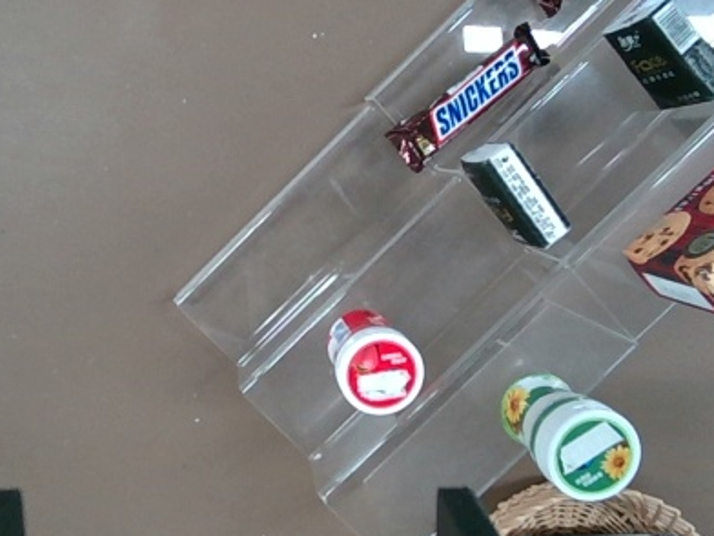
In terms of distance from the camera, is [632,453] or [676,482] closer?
[632,453]

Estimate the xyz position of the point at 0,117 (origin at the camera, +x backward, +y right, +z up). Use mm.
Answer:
(-560, -289, 122)

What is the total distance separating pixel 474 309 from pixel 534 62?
0.212 meters

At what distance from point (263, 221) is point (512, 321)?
217 mm

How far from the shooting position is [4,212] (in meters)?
0.571

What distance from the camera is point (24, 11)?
0.550 metres

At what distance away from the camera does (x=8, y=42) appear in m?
0.551

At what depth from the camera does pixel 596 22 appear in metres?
0.596

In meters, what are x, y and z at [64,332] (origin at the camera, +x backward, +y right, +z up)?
(-0.593, -0.247, -0.055)

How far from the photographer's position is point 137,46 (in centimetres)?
56.6

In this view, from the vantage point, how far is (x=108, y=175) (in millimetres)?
578

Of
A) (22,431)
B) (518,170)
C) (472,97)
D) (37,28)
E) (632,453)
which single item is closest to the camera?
(632,453)

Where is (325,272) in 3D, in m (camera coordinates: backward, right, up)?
(-0.609, -0.027, -0.004)

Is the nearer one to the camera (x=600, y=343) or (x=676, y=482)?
(x=600, y=343)

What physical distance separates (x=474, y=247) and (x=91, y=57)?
353mm

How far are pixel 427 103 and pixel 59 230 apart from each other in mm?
321

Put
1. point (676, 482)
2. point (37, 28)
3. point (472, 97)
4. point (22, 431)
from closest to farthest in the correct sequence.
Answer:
point (472, 97) → point (37, 28) → point (22, 431) → point (676, 482)

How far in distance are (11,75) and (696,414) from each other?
2.137 ft

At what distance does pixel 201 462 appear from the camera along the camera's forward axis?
2.050 ft

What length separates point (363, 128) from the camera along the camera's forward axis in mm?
598

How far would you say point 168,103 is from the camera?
1.891ft

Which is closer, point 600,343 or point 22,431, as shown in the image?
point 600,343

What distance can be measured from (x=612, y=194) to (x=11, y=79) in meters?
0.499
